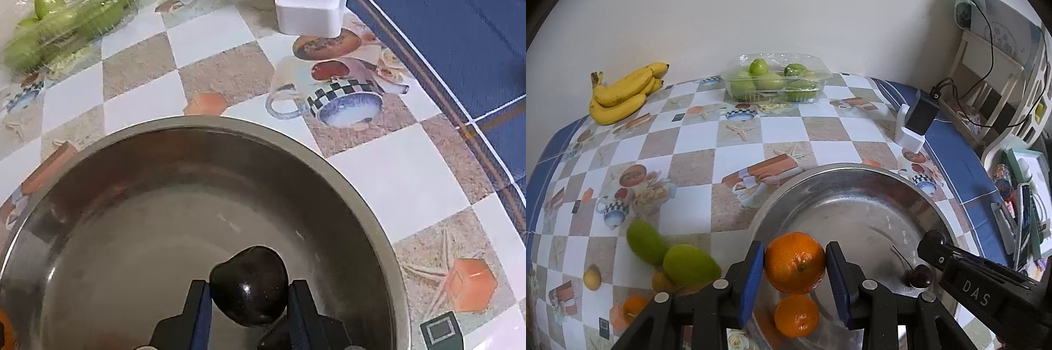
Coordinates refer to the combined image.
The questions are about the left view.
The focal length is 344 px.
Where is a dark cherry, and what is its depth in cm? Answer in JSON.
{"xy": [248, 294], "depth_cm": 11.1}
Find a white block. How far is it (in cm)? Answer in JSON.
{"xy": [309, 15], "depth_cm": 22.3}
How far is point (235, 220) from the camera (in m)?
0.190
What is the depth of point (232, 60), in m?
0.244
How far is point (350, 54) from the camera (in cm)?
22.4
